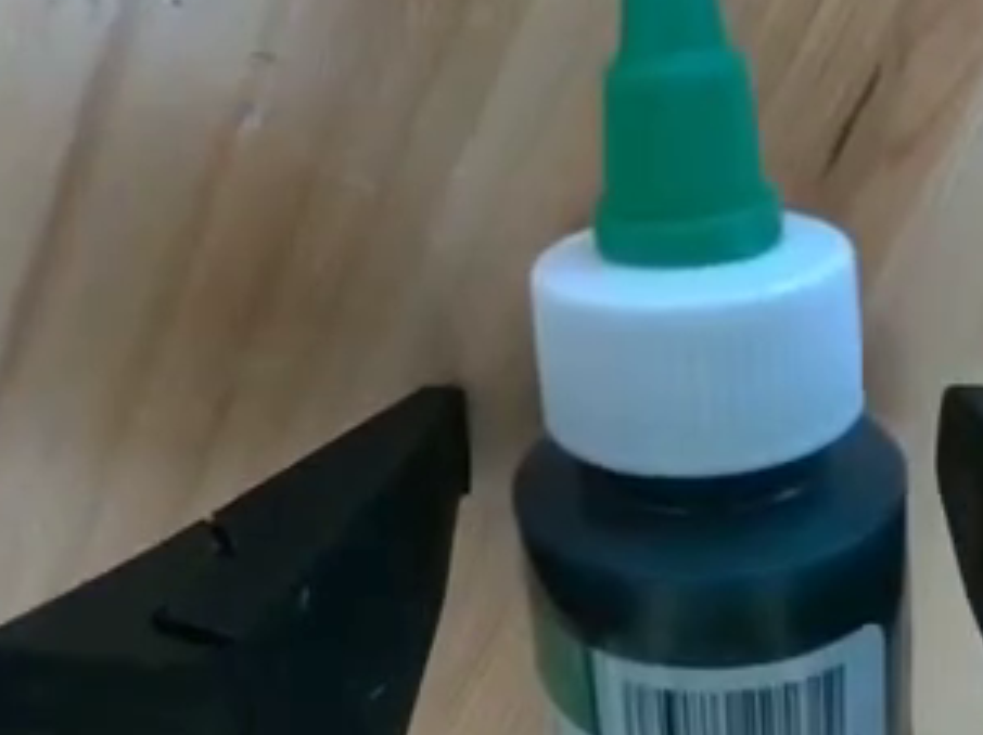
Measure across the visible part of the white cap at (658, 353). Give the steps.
Physical size ≈ 2.6 cm
Edges: (538, 365), (862, 334)
Size in the image = √((862 − 538)² + (365 − 334)²) = 325 px
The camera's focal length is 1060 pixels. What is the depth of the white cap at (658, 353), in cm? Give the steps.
Distance from the camera = focal length × physical size / size in the image = 1060 × 2.6 / 325 = 8.5 cm
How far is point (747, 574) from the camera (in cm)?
7.8
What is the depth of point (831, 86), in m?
0.10
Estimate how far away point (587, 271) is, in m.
0.08
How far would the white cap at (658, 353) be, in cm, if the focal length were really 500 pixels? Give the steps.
Distance from the camera = focal length × physical size / size in the image = 500 × 2.6 / 325 = 4.0 cm
